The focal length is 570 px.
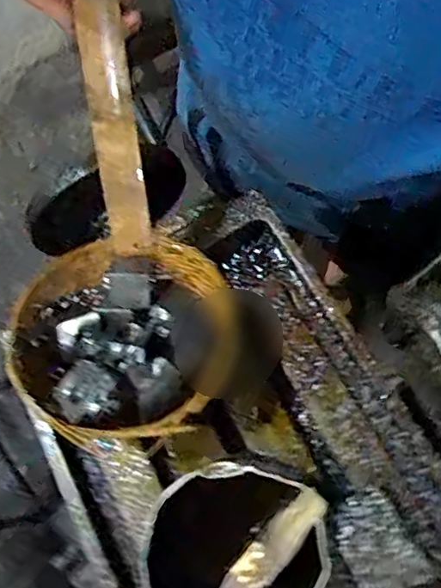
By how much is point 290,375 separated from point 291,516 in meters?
0.11

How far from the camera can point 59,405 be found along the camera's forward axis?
37.6 cm

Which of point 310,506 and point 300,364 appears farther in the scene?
point 300,364

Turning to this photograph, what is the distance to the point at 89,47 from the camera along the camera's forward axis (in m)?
0.35

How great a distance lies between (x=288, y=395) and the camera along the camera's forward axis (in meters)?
0.45

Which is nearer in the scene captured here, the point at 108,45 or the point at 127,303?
the point at 108,45

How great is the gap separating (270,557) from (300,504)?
33 millimetres

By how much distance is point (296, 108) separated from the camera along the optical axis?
1.158 feet

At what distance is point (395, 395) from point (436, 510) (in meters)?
0.08

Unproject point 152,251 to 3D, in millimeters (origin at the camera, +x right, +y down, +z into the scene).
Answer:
(-47, -34, 423)

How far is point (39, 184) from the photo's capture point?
153.8 centimetres

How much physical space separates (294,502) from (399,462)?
0.11 m

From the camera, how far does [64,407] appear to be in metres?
0.37

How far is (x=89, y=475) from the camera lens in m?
0.46

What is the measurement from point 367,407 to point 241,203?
0.632ft

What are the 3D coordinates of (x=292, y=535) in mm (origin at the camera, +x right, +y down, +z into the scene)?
(45, 138, 366)

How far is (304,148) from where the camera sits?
399 millimetres

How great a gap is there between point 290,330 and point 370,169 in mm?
144

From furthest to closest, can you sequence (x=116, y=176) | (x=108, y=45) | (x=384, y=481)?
(x=384, y=481), (x=116, y=176), (x=108, y=45)

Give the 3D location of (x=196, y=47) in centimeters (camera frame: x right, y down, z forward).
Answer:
(-1.6, -16.4, 36.2)

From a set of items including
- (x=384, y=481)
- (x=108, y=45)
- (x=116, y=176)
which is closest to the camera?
(x=108, y=45)

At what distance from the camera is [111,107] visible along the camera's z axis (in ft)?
1.21
